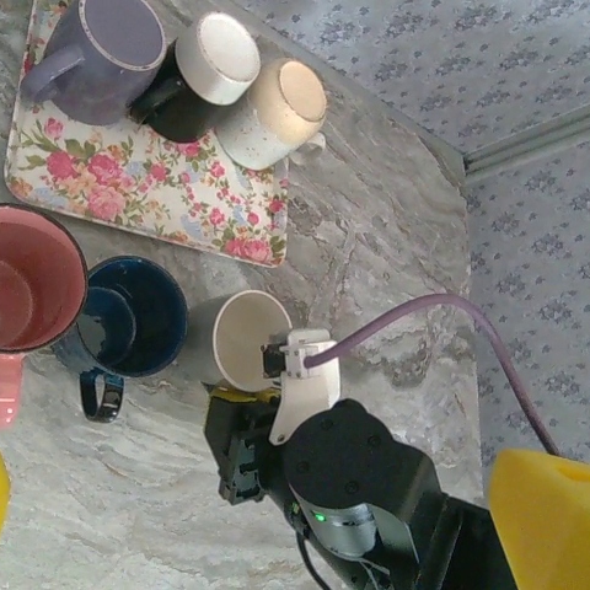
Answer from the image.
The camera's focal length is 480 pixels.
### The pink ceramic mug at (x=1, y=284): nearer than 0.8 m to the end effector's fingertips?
yep

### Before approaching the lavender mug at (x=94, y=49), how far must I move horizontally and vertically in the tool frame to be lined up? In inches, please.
5 in to the left and 3 in up

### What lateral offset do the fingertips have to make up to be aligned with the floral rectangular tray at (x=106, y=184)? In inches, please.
5 in to the left

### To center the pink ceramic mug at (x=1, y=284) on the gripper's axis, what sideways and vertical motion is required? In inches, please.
7 in to the left and 3 in down

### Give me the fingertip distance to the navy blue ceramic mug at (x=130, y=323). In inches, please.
14 in

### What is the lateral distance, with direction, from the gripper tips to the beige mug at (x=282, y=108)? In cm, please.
3 cm to the right

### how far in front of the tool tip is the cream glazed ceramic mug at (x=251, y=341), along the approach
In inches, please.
11 in

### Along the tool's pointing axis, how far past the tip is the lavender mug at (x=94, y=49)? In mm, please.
336 mm

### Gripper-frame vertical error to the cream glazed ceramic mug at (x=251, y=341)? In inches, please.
6 in down

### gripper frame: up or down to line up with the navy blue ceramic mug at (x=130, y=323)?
down

